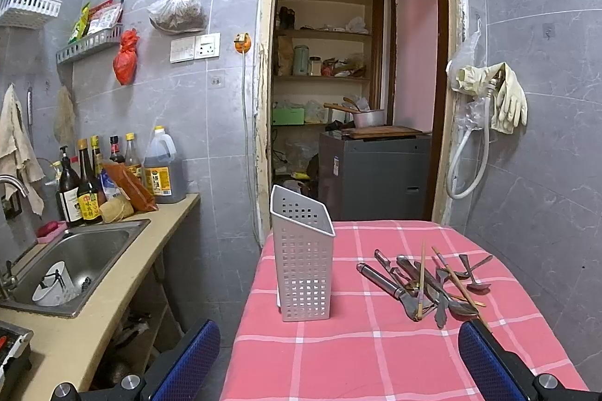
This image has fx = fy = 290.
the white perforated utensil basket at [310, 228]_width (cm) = 7.1
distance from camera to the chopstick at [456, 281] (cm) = 46.5
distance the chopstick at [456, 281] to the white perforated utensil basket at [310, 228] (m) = 0.286
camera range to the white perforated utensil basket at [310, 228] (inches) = 13.1
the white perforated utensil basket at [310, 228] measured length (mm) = 187
